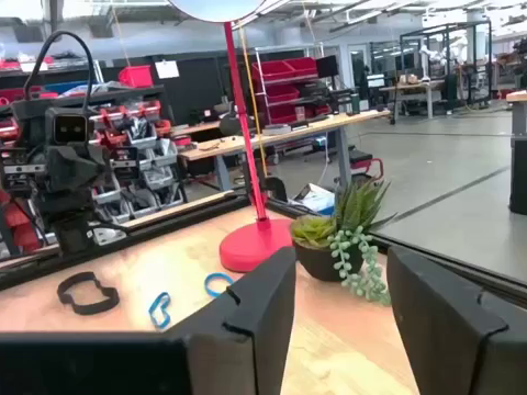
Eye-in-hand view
Input: How much does the wrist need to advance for the fingertips to be even with the plant at (359, 199)? Tell me briefly.
Output: 12.4 in forward.
Input: Does the plant at (359, 199) lie on the left-hand or right-hand side of the gripper? Tell me briefly.
Output: Right, no doubt.
